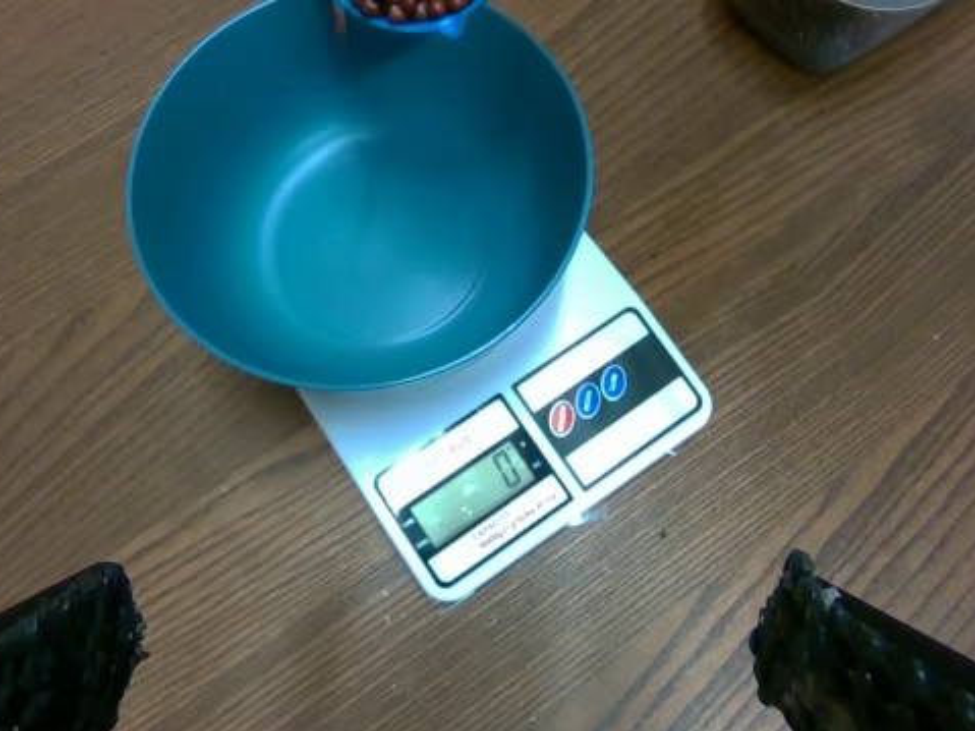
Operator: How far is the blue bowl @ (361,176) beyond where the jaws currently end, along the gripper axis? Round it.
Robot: 24 cm or so.
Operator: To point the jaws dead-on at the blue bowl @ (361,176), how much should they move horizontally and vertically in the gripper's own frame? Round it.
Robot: 5 cm left and 2 cm up, roughly.
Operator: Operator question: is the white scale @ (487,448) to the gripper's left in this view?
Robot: no
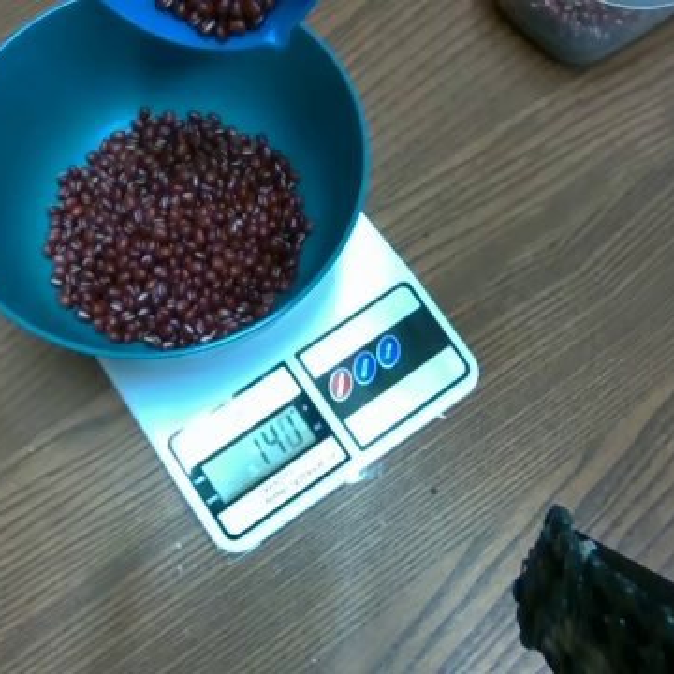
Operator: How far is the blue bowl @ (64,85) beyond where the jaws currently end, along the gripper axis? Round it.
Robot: 24 cm or so.
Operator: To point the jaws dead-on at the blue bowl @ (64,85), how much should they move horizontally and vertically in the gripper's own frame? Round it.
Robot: 9 cm left and 5 cm up, roughly.
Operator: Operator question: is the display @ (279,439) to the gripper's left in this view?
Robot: no
